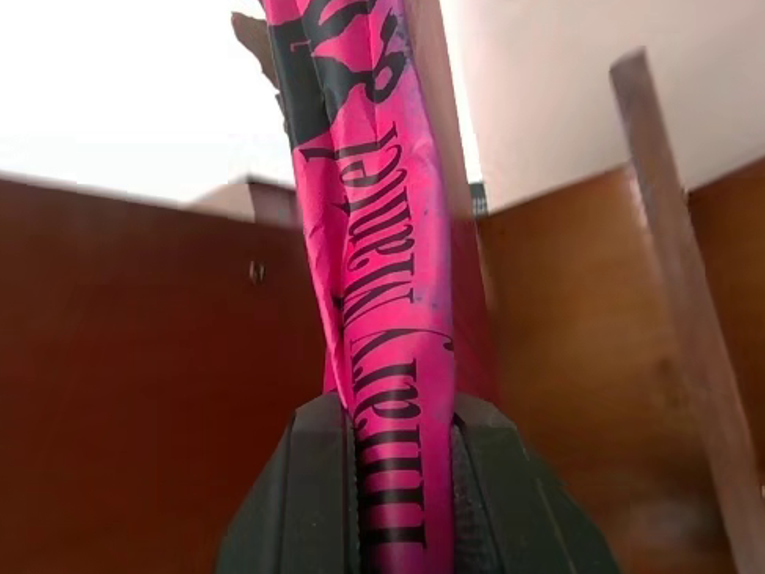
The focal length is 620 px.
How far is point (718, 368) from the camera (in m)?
0.152
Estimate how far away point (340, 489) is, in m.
0.069
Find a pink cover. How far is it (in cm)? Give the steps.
Pixel: (362, 139)
Edge pixels: (321, 313), (450, 291)
Size in the image = sqrt((450 - 321)^2 + (313 - 291)^2) = 131 px
True size: about 1.8 cm
Depth = focal length * true size / size in the image = 620 * 1.8 / 131 = 8.5 cm
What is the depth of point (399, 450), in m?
0.077
